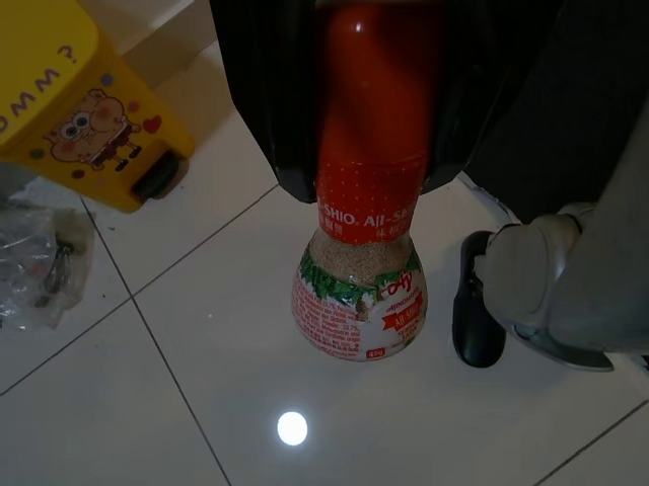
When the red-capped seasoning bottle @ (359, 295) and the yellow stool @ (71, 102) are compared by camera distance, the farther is the yellow stool.
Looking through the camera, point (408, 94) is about 66 millimeters away.
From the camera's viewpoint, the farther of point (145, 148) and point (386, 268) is point (145, 148).
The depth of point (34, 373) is 634 millimeters.
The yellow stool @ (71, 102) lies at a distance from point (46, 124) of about 35 millimeters.
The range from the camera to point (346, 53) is 63 millimeters.
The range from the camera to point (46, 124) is 436 millimeters.
